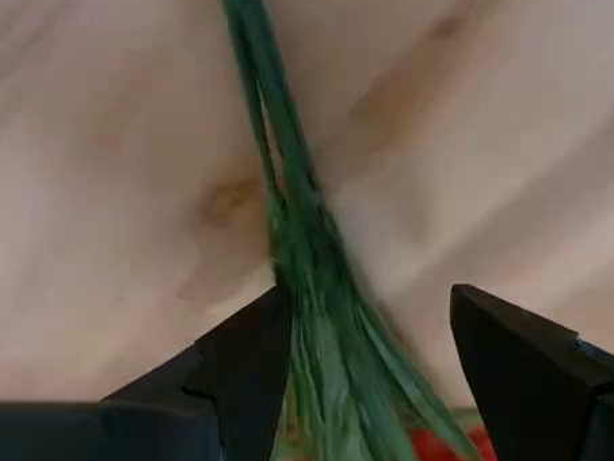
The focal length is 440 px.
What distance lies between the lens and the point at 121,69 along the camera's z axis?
0.268 feet

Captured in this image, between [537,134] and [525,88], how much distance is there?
0.013 m

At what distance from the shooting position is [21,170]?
9.2 centimetres

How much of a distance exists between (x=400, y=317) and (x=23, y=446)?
0.369ft

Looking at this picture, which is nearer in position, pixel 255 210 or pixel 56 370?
pixel 255 210

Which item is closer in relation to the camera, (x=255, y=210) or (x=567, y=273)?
(x=255, y=210)

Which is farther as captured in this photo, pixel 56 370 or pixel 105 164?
pixel 56 370

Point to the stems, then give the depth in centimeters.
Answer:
(298,254), 11.3 centimeters

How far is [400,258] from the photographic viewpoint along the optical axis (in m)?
0.121

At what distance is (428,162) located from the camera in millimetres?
102

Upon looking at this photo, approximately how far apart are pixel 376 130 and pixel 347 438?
0.102m

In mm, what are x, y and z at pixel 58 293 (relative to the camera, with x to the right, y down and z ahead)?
(-62, 16, 113)

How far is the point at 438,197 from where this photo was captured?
0.357 feet

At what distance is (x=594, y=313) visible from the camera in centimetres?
15.0

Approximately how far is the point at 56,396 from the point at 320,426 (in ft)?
0.271

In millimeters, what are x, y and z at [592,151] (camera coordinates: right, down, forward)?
(72, -20, 106)

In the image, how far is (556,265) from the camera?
5.15 inches

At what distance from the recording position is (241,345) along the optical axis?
7.3cm
